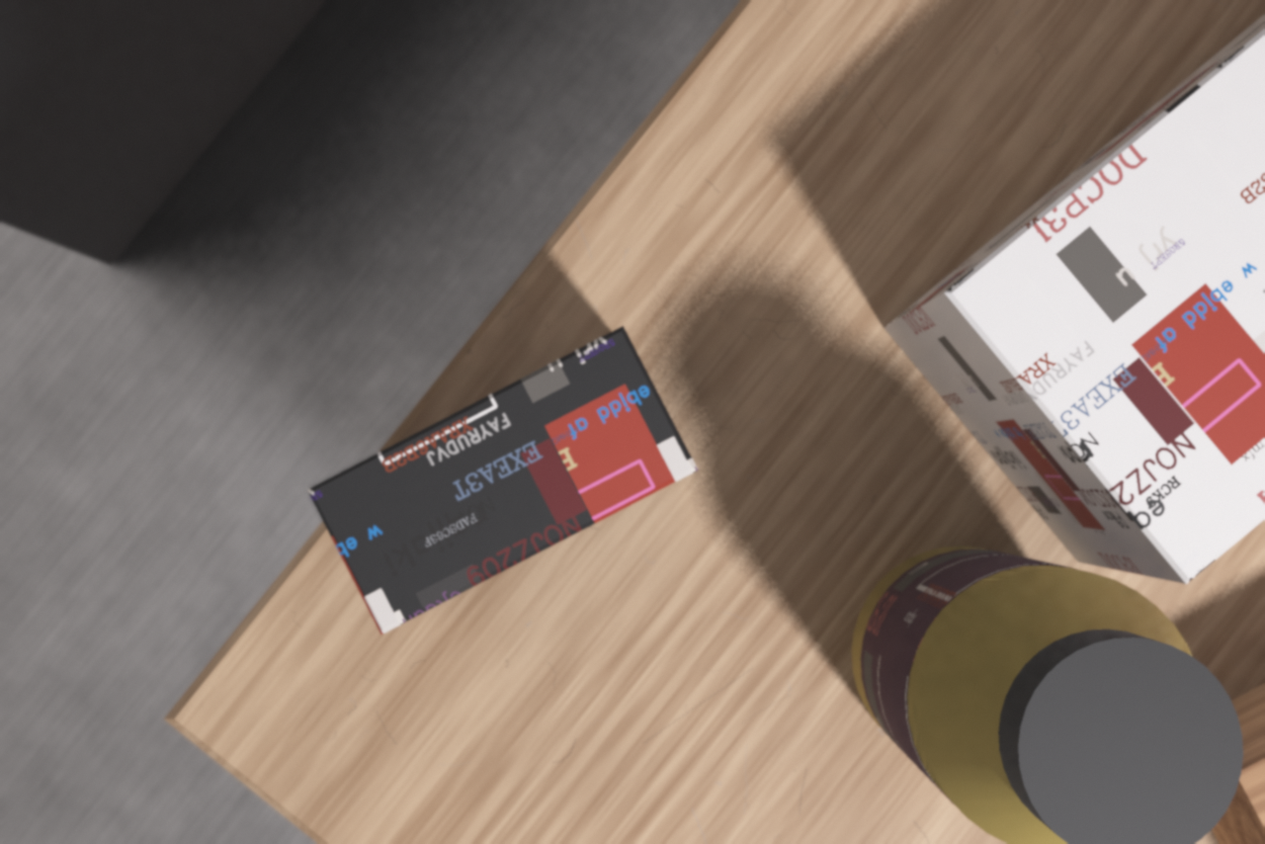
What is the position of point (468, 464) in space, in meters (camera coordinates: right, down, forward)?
(-0.028, 0.007, 0.303)

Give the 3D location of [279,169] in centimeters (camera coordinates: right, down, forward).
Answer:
(-23.4, -16.7, 116.9)

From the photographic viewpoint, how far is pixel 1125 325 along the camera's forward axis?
29.0 centimetres

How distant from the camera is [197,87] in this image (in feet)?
3.539

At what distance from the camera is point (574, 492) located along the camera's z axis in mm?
303

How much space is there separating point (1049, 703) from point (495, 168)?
38.03 inches

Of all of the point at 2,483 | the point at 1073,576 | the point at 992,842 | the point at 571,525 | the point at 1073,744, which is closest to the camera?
the point at 1073,744

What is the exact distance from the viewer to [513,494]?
0.303 meters

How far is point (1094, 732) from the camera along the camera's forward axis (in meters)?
0.236

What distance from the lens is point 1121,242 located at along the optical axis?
29.0 centimetres

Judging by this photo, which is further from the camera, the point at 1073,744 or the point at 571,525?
the point at 571,525

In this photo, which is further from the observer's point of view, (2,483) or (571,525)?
(2,483)

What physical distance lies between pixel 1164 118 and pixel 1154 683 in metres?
0.102

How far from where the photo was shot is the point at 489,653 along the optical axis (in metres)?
0.360

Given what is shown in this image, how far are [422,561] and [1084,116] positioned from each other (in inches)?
6.56

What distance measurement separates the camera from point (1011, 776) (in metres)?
0.244

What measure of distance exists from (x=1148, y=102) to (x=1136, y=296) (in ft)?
0.294
